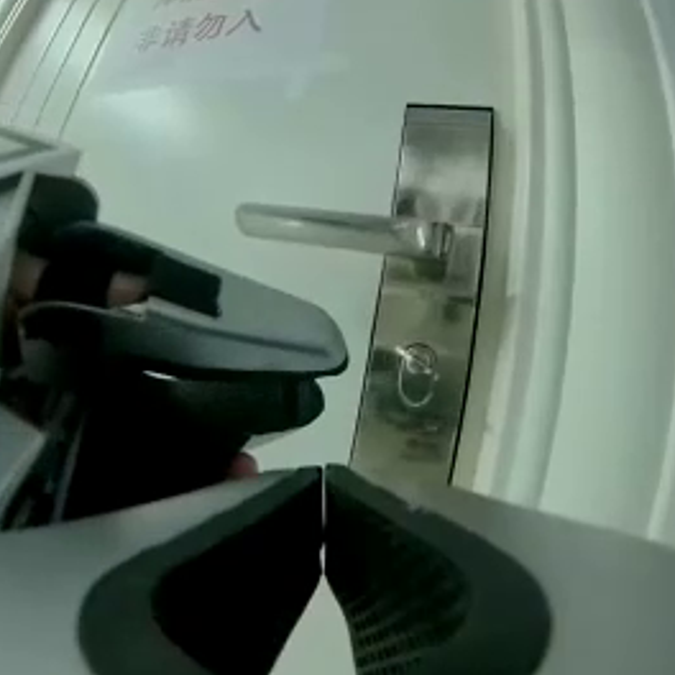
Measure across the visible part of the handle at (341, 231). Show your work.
Real size: about 12.8 cm
Endpoints: (237, 223), (451, 241)
Size in pixels = sqrt((451 - 237)^2 + (241 - 223)^2) = 215 px
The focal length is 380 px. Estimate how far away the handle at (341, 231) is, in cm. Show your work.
Depth = focal length * real size / size in pixels = 380 * 12.8 / 215 = 22.6 cm
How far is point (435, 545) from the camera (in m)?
0.063
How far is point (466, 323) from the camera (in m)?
0.241
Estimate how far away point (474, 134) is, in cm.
27.0
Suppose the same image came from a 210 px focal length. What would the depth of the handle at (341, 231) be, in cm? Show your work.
Depth = focal length * real size / size in pixels = 210 * 12.8 / 215 = 12.5 cm
